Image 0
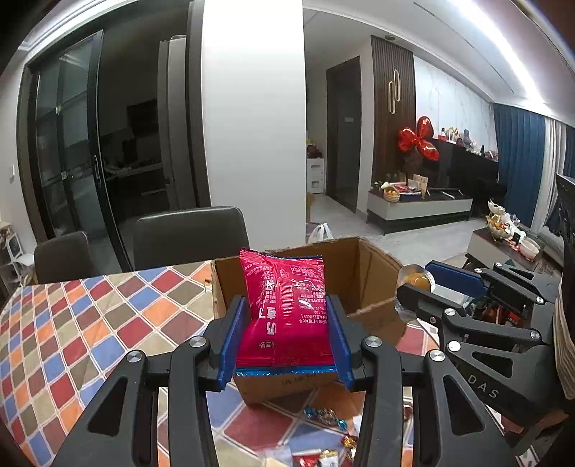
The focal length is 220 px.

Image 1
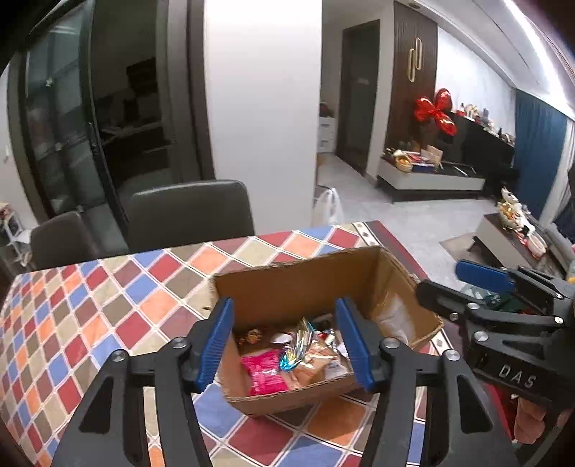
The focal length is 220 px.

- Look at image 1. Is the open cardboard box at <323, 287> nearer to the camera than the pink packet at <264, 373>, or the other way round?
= pink packet
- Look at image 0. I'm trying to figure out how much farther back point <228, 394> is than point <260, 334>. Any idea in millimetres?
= 152
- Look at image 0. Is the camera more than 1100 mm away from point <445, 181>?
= Yes.
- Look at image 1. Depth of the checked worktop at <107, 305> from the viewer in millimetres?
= 356
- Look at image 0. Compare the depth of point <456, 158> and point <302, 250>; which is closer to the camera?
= point <302, 250>
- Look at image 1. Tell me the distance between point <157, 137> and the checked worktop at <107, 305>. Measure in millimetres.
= 2947
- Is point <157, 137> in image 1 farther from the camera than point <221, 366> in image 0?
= Yes.
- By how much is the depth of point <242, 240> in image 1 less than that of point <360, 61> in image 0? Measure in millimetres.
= 1292
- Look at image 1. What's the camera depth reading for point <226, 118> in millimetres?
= 965
